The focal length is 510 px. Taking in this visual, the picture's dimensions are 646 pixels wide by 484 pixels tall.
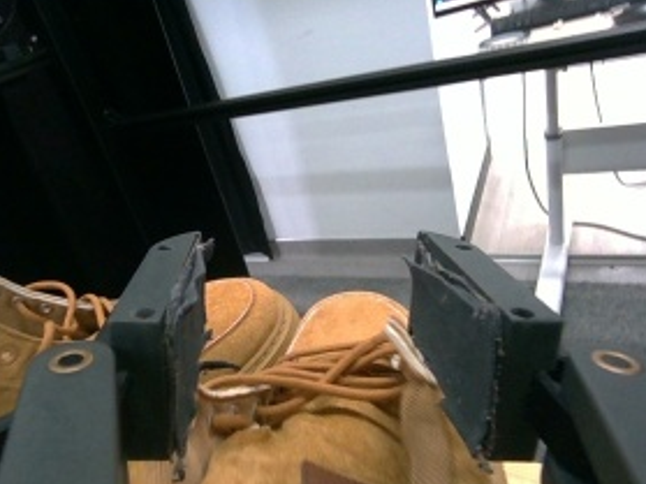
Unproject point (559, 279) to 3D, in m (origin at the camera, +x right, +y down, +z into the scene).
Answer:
(0.665, 0.106, 1.516)

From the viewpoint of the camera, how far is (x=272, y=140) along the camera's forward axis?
5.834ft

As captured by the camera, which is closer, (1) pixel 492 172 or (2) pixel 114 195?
(2) pixel 114 195

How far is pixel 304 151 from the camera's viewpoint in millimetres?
1756

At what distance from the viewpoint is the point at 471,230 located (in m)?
1.853

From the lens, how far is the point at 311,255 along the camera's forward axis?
197.9cm

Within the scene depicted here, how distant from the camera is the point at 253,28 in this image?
1.505 m

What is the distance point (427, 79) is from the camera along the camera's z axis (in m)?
0.920

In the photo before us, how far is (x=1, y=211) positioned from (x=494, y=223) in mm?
1576

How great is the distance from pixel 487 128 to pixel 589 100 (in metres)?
0.586

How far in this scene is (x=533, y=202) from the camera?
1.929 meters

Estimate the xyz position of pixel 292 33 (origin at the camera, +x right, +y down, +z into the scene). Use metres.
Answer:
(-0.092, -0.616, 1.484)

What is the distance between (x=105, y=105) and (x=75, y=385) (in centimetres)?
142.0

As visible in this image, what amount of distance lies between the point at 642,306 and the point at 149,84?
141.4cm

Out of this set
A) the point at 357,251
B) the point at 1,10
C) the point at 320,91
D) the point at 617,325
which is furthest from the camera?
the point at 357,251

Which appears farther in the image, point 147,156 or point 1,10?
point 147,156

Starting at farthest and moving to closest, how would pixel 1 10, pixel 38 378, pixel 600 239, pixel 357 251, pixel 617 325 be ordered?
pixel 357 251 > pixel 600 239 > pixel 617 325 > pixel 1 10 > pixel 38 378

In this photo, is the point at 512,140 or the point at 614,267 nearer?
the point at 614,267

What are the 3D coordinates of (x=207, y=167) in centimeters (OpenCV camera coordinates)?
(-32.5, -20.7, 137.7)

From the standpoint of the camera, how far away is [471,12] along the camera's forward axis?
1386mm

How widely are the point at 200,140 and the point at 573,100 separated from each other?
1.073 metres

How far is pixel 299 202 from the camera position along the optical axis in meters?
1.886

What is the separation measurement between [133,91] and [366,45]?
26.13 inches
